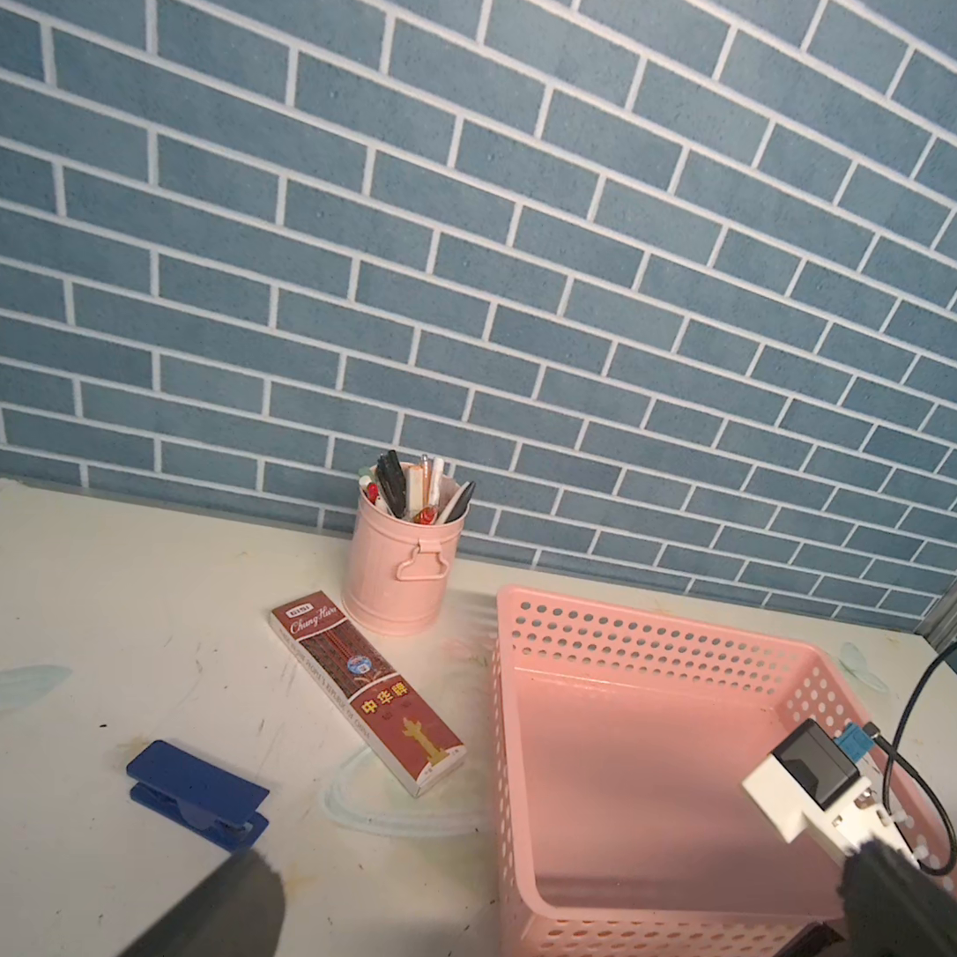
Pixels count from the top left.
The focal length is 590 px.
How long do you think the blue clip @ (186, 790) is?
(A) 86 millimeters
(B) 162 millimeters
A
